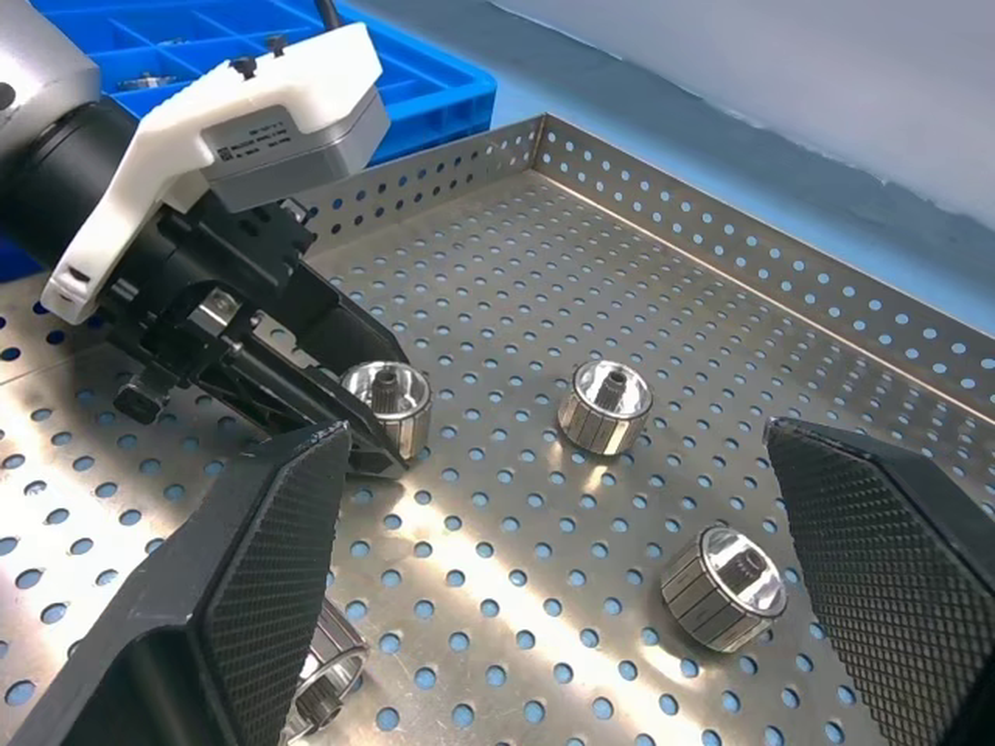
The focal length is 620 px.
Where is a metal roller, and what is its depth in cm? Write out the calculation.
Position in the image: (607, 404)
Opposite edges: (586, 450), (624, 365)
Size in the image = sqrt((624 - 586)^2 + (450 - 365)^2) = 93 px
Actual size: about 4.1 cm
Depth = focal length * actual size / size in the image = 620 * 4.1 / 93 = 27.3 cm
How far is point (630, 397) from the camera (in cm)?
25.6
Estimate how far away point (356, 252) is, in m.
0.340
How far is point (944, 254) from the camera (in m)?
0.462
